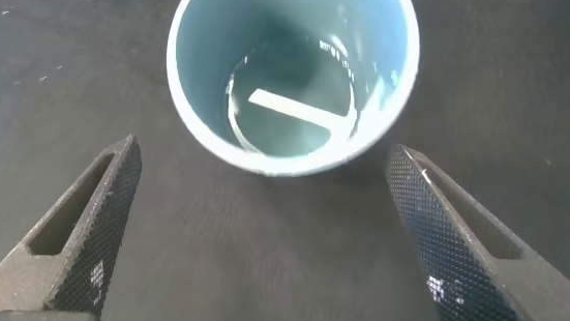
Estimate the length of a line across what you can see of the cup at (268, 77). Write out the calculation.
Actual size ≈ 7.3 cm
Edges: (168, 77), (415, 77)
Size in pixels = 415 - 168 = 247 px
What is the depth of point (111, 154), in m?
0.12
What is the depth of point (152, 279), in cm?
20.0
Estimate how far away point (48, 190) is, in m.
0.22
